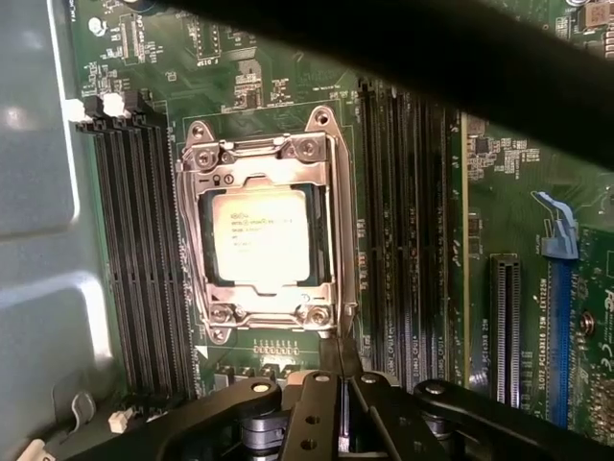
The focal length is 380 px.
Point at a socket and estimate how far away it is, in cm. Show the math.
Location: (261, 247)
Edges: (260, 137), (277, 328)
Size in the image = √((277 − 260)² + (328 − 137)²) = 192 px
Real size ≈ 8.3 cm
Distance from the camera = focal length × real size ÷ size in the image = 380 × 8.3 ÷ 192 = 16.4 cm
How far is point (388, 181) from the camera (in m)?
0.15
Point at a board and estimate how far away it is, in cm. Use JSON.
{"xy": [500, 193], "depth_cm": 14.1}
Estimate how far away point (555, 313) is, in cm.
13.9
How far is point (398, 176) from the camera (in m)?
0.15
